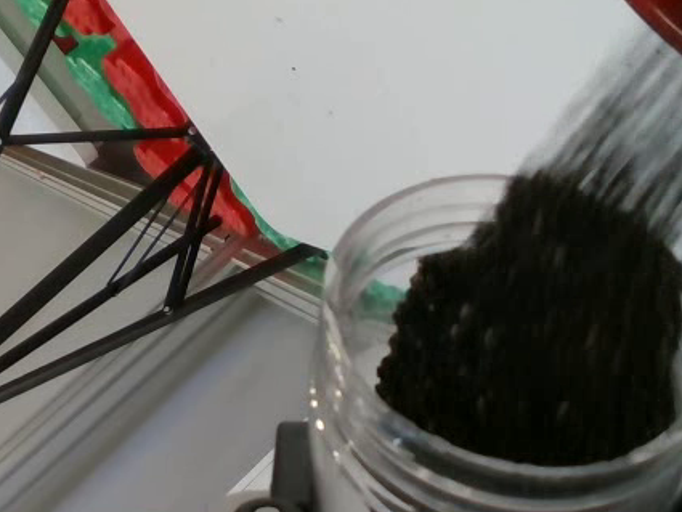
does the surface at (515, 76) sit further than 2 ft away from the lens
No.
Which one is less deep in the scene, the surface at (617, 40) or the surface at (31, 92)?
The surface at (617, 40).
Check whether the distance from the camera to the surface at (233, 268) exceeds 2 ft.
Yes.
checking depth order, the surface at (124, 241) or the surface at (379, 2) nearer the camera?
The surface at (379, 2).
